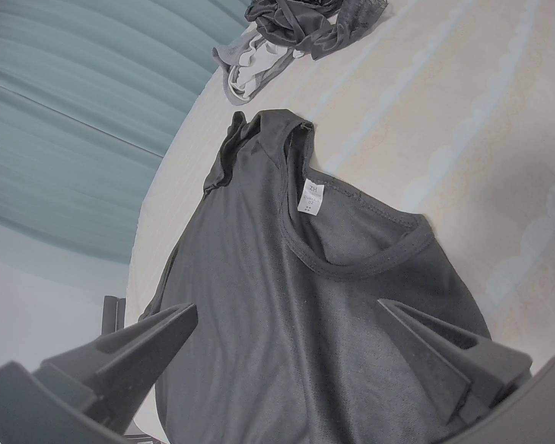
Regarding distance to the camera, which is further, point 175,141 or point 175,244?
point 175,141

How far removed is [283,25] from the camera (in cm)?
22.8

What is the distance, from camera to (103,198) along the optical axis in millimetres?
1491

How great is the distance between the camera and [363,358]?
11.0cm

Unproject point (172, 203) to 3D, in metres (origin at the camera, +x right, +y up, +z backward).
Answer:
(-0.326, 0.053, -0.565)

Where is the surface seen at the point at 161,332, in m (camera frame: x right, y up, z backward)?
(-0.045, -0.044, -0.065)

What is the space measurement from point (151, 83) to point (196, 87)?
0.328 meters

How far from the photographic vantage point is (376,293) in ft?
0.386

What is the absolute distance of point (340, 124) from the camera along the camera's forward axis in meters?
0.176

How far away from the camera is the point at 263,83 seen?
1.080 ft

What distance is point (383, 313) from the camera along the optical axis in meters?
0.081

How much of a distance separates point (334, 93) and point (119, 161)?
6.015 feet

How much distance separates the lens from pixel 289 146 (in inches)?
7.88

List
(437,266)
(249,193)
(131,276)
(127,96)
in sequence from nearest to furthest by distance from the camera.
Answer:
(437,266) → (249,193) → (131,276) → (127,96)

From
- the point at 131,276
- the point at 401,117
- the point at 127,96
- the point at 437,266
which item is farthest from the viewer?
the point at 127,96

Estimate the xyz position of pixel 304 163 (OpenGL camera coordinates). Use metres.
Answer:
(0.027, 0.057, -0.189)

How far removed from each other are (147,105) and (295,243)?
163.4 cm

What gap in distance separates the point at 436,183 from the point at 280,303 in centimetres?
15.3

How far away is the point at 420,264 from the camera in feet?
0.332

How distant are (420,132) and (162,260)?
0.591 m

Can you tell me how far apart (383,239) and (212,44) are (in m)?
1.601

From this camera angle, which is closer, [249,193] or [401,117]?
[401,117]

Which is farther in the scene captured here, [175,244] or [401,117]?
[175,244]
